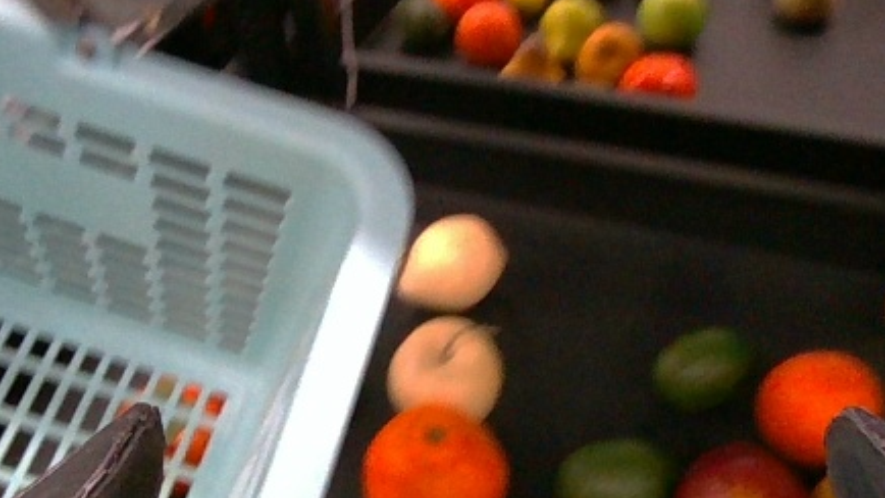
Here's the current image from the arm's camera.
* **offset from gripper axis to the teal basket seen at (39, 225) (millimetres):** left: 183, down: 103
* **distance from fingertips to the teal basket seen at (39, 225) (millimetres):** 325
